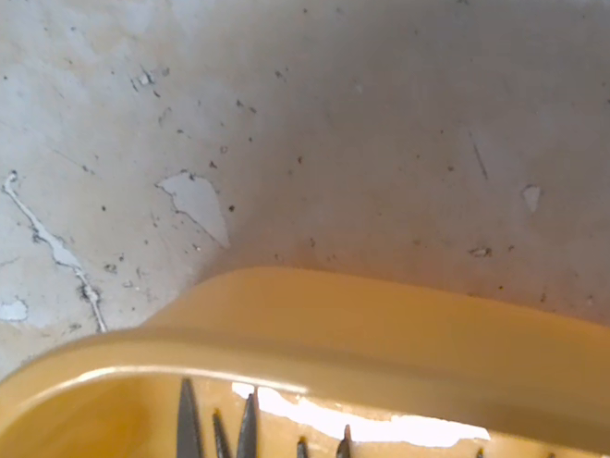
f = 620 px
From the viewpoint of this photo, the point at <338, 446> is 16.1 cm away.
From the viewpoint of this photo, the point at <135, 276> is 16.5 cm away.
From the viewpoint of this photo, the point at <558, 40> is 12.9 cm away.
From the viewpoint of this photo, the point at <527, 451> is 15.1 cm away.
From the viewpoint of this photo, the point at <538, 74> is 13.2 cm away.
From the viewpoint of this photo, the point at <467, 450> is 15.4 cm away.
